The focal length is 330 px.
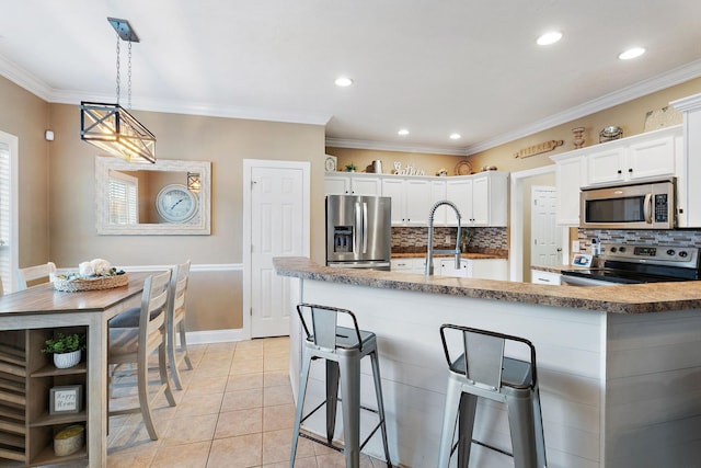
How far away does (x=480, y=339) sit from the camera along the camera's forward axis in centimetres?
116

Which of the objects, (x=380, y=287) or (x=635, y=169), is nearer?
(x=380, y=287)

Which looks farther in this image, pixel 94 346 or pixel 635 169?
pixel 635 169

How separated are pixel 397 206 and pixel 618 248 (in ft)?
8.85

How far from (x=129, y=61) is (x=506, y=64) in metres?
3.07

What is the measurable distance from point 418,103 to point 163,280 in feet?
9.74

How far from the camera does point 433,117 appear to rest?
401 centimetres

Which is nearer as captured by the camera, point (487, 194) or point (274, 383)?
point (274, 383)

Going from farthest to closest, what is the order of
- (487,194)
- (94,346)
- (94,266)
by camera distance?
(487,194) → (94,266) → (94,346)

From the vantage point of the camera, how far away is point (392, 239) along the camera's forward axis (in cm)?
536

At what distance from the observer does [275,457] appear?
6.09 ft

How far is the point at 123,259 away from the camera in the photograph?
345 cm

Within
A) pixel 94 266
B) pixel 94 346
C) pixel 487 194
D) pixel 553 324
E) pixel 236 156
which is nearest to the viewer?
pixel 553 324

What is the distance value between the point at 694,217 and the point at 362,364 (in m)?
2.70

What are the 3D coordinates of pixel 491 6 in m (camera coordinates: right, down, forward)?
(0.84, -1.37, 1.96)

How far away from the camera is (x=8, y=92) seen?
274 cm

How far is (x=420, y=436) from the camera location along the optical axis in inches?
66.7

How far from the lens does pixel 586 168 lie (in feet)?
10.8

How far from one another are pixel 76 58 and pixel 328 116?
234 cm

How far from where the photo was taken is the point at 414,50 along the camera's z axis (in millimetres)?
2475

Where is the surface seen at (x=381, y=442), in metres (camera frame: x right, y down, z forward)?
(0.18, 1.17, 1.83)

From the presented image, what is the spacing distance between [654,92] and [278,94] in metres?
3.52

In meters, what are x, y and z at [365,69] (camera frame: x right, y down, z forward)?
(0.13, -1.40, 2.79)
